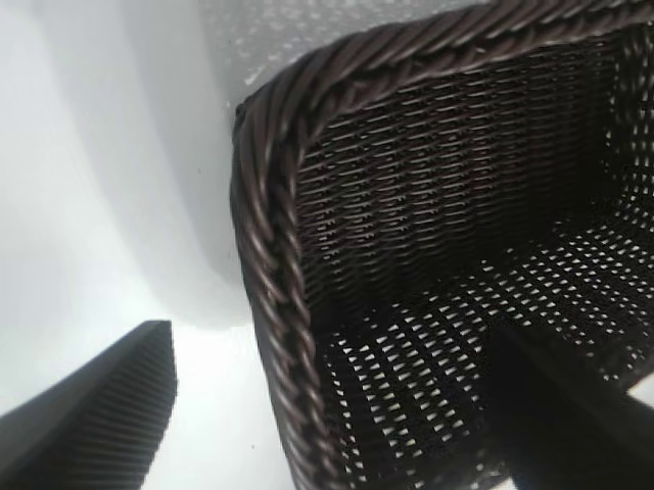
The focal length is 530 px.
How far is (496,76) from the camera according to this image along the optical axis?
0.277m

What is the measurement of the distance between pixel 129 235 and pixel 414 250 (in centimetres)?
14.9

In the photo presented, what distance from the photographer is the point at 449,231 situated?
0.991 ft

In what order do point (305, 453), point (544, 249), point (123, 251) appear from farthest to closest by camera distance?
point (544, 249) → point (123, 251) → point (305, 453)

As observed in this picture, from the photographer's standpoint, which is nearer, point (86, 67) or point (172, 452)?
point (86, 67)

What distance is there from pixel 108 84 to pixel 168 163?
0.039 metres

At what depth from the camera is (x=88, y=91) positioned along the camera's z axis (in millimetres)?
210

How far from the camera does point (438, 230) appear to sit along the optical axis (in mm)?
298

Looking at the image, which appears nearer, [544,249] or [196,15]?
[196,15]

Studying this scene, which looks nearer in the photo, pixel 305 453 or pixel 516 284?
pixel 305 453

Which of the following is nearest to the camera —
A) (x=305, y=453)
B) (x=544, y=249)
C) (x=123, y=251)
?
(x=305, y=453)

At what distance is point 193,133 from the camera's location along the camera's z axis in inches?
9.09

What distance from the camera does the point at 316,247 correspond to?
10.45 inches

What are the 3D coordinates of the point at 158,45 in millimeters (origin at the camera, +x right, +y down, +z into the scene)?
(-70, -75, 213)

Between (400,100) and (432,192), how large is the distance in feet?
0.184

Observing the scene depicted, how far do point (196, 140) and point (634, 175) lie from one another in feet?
0.885

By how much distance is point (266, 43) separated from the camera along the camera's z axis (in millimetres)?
229

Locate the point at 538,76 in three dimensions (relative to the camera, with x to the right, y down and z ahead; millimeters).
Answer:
(111, -85, 288)

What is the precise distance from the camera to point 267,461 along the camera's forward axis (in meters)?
0.327

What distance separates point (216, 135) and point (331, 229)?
7.3 cm

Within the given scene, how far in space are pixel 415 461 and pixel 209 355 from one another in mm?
117

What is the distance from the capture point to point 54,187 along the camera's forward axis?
0.217 meters

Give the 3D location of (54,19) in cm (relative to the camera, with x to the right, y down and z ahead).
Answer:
(-10.4, -7.9, 19.8)
